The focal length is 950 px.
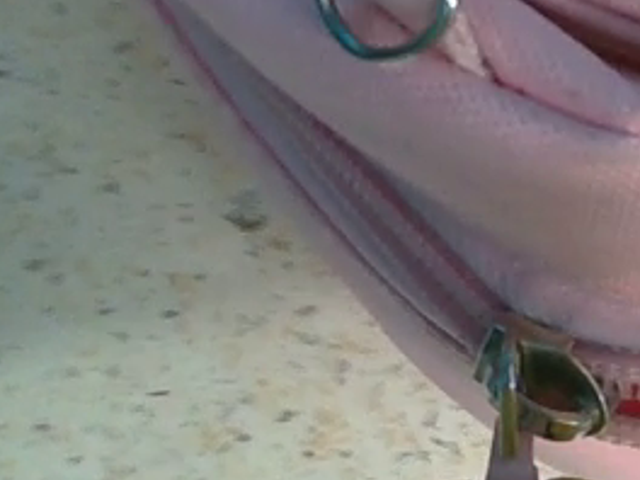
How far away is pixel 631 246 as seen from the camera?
88mm

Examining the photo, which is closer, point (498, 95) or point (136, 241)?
point (498, 95)

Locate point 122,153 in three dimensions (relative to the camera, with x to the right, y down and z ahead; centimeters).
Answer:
(-3.7, -1.7, 19.2)

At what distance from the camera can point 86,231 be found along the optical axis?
19.0 cm

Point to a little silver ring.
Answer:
(379, 8)

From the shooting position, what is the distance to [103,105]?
0.192 metres

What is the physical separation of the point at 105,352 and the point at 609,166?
127 mm

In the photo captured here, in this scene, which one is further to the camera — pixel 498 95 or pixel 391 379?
pixel 391 379

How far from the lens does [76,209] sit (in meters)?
0.190

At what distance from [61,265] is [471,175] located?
0.380 feet

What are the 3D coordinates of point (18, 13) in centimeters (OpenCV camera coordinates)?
(-5.7, -4.4, 19.2)

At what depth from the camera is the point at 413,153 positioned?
96 mm

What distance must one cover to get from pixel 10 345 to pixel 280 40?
110 millimetres

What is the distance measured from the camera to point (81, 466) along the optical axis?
0.187m

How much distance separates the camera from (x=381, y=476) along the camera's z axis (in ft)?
0.625

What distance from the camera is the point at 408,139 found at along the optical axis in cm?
9.5

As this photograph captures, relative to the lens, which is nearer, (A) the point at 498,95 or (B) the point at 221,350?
(A) the point at 498,95
